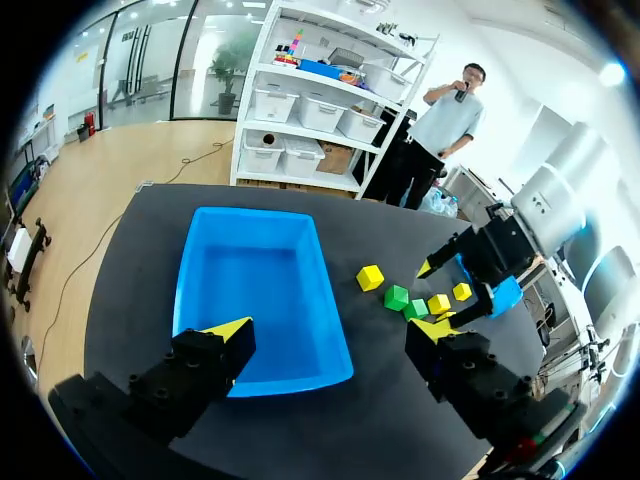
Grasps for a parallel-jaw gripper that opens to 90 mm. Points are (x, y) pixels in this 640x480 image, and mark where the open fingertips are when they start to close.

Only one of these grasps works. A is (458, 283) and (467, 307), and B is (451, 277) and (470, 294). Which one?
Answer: A

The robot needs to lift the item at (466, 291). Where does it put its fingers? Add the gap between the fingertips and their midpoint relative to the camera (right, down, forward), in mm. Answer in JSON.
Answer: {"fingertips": [[449, 284], [469, 303]], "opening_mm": 75, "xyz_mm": [306, 117, 418]}

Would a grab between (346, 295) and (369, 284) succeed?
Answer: No

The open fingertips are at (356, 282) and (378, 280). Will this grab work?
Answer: Yes

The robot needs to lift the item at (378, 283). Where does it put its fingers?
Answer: [[363, 263], [368, 300]]

